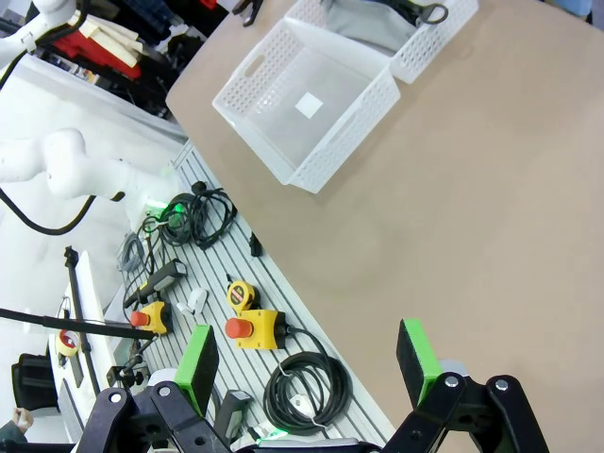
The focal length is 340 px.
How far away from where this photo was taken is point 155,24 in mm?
1427

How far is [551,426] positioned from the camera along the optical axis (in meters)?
0.25

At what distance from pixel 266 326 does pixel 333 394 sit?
0.569 feet

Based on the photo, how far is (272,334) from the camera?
60.4 centimetres

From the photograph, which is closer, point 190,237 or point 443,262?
point 443,262

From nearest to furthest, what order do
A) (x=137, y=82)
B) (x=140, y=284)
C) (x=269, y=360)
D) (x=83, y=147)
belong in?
1. (x=269, y=360)
2. (x=83, y=147)
3. (x=140, y=284)
4. (x=137, y=82)

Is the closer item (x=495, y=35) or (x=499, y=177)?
(x=499, y=177)

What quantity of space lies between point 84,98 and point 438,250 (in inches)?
71.44

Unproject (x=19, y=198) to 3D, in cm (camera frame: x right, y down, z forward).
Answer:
(-141.2, -17.0, 129.0)

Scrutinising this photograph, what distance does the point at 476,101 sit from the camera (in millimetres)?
388

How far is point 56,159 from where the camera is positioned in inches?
25.10

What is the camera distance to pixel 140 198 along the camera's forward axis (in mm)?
871

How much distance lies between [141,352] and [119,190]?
1.438 feet

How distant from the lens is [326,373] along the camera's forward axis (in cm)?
54.7

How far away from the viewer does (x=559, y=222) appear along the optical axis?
0.987 ft

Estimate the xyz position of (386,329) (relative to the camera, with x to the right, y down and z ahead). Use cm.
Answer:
(10.1, 11.7, 39.3)

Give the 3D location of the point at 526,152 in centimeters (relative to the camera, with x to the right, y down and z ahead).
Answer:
(26.5, -9.5, 33.8)

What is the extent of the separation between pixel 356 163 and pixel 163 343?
698 millimetres

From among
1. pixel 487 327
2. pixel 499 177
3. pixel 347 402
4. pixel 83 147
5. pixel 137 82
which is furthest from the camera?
pixel 137 82

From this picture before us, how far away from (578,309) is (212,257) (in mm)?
738

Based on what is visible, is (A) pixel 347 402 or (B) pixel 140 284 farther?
(B) pixel 140 284

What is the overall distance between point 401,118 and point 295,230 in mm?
224

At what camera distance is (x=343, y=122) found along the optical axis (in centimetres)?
41.3
